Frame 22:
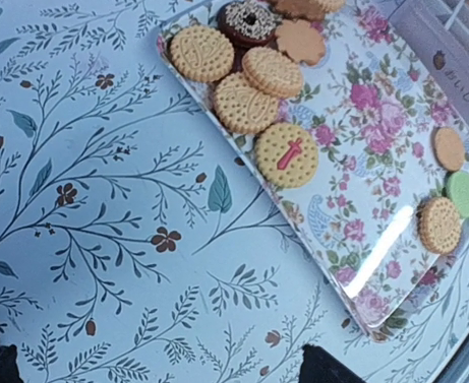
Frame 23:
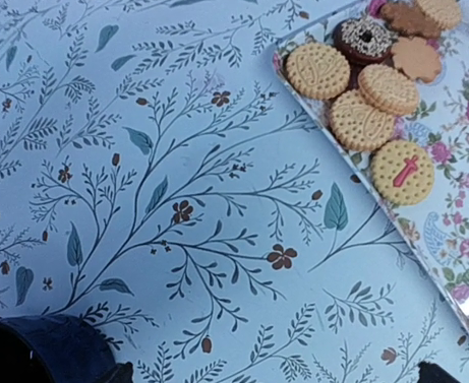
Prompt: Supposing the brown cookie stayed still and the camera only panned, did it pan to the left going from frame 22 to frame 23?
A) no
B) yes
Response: B

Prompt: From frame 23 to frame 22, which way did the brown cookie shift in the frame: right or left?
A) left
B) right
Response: A

